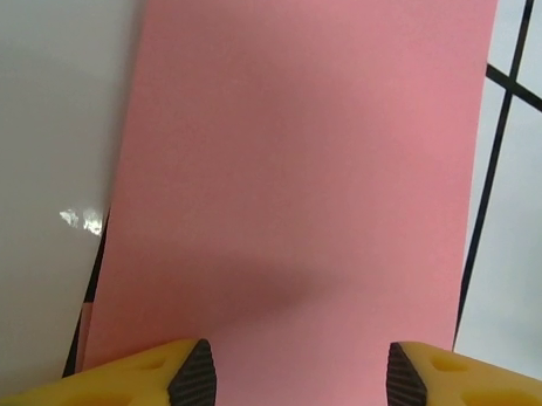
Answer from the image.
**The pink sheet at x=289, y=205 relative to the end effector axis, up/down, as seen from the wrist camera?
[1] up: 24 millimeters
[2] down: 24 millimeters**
[1] up: 24 millimeters

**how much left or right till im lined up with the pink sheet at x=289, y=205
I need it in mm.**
Left: 2 millimeters.

